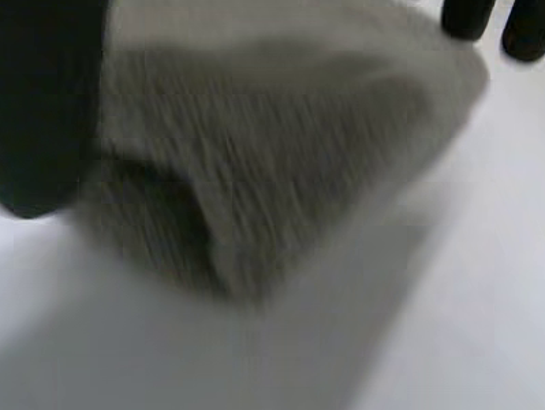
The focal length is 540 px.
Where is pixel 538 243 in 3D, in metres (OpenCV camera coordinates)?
(0.186, 0.027, 0.366)

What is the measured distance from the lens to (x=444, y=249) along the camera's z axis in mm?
342

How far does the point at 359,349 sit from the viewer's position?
0.29 meters

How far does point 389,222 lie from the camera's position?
34.2cm

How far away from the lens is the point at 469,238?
351 mm

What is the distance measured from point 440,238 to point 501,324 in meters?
0.06

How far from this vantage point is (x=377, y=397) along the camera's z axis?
277 mm

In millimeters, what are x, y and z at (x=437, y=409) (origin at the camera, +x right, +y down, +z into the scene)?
(85, 105, 281)

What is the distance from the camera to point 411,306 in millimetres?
311

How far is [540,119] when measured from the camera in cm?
45.5

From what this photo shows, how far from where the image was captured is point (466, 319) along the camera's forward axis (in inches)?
12.42

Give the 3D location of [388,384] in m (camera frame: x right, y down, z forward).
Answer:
(0.060, 0.092, 0.282)

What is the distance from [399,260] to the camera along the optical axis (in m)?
0.33
